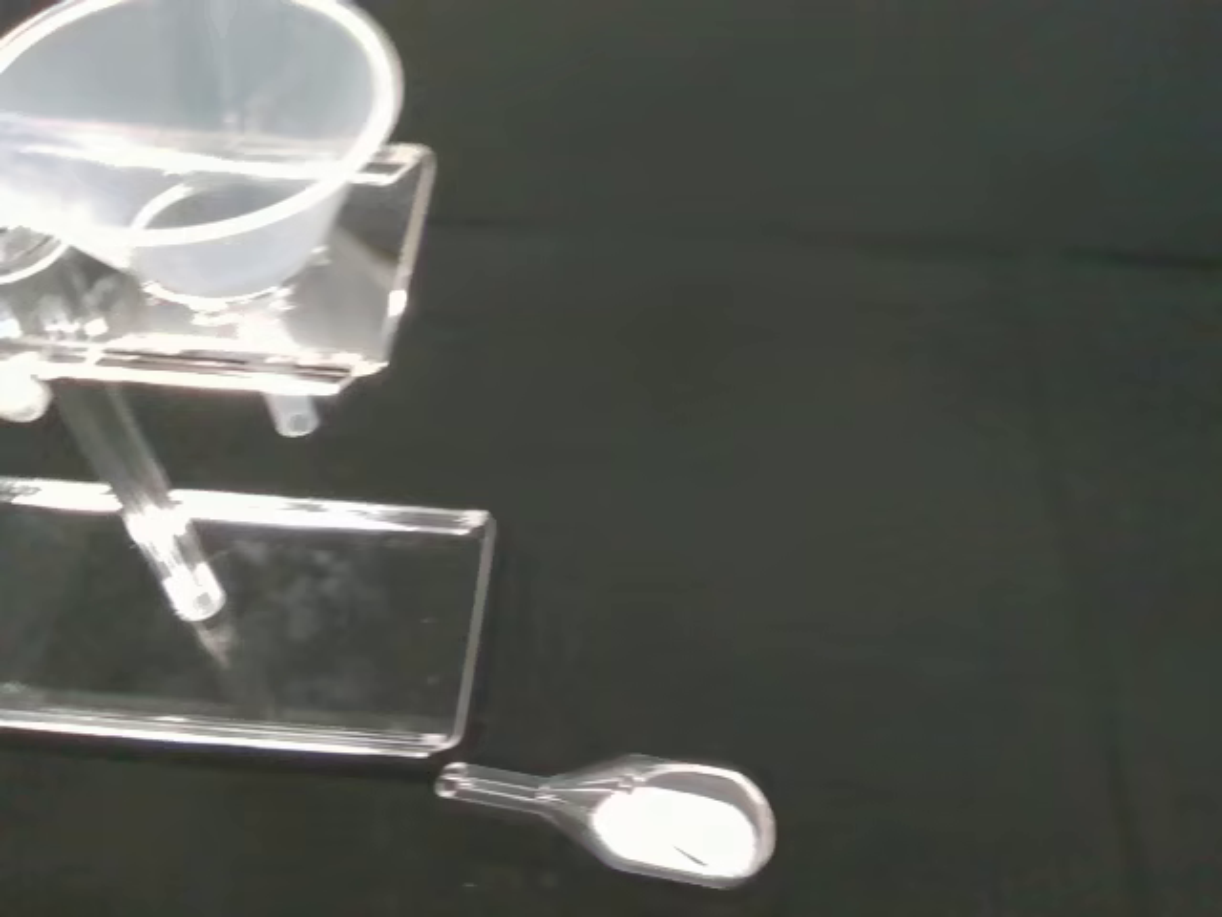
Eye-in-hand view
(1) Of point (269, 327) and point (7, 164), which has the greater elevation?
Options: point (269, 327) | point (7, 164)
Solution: point (7, 164)
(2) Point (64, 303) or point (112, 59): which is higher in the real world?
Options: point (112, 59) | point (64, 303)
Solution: point (112, 59)
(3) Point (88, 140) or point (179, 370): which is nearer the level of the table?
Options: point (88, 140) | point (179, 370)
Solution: point (179, 370)
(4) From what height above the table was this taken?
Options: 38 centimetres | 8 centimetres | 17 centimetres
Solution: 38 centimetres
